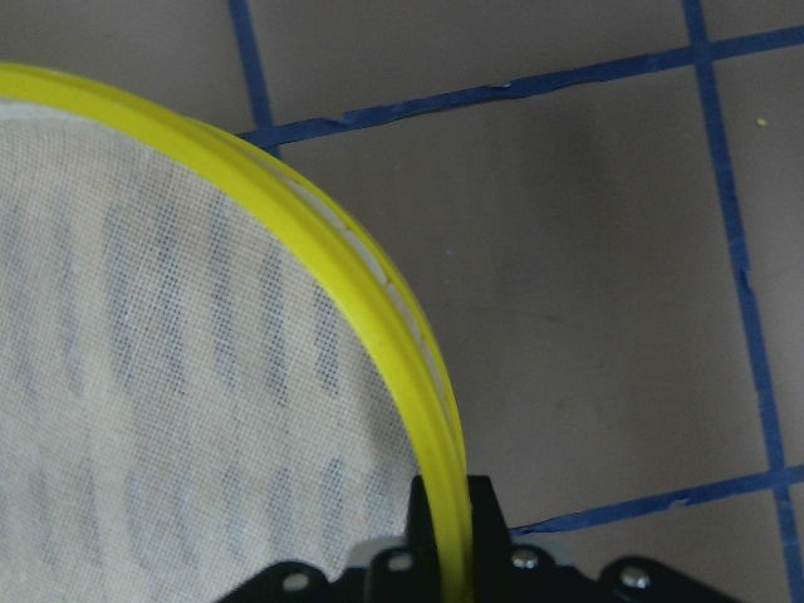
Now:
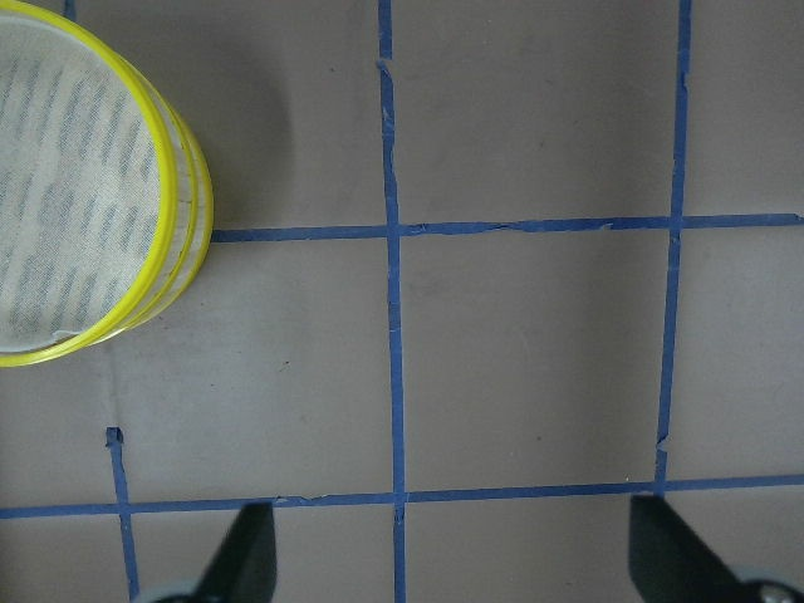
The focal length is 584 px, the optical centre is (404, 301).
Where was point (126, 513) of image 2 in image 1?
out of view
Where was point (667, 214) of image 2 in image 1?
[762, 472]
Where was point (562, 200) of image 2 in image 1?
[602, 483]
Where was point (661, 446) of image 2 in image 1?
out of view
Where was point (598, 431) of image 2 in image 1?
out of view
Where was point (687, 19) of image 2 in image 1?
[732, 196]
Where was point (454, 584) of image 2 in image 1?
out of view
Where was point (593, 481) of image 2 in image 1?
out of view
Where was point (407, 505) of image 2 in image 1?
out of view
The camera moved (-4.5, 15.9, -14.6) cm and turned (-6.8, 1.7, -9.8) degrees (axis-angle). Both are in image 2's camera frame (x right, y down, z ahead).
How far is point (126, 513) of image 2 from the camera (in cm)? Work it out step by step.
Same point in image 1: out of view, so can't triangulate
Estimated depth: about 52.0 cm
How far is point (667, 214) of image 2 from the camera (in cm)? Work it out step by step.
Same point in image 1: (762, 472)
Lens distortion: small
With the camera's turn undone = (762, 472) rotated by (6.8, -1.7, 9.8) degrees = (701, 451)
Shift in y = 451 - 214 = 237 px
Pixels from centre = 451 - 301 = 150 px
Depth = (focal length * move down - pixels from centre * move ahead) / shift = (584 * 15.9 - 150 * (-14.6)) / 237 = (9285.6 - (-2190)) / 237 = 11475.6 / 237 = 48.4 cm
